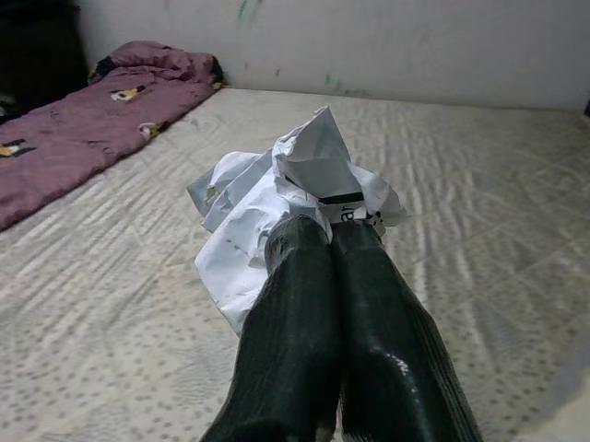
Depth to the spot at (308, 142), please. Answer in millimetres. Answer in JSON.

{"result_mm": 102}

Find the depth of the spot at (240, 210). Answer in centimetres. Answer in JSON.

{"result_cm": 11}

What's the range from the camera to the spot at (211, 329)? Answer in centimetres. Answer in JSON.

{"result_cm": 51}

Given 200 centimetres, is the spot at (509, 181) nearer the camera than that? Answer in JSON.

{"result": true}

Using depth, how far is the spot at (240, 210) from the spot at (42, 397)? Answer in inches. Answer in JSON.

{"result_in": 18}

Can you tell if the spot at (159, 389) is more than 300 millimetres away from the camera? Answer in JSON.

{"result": true}

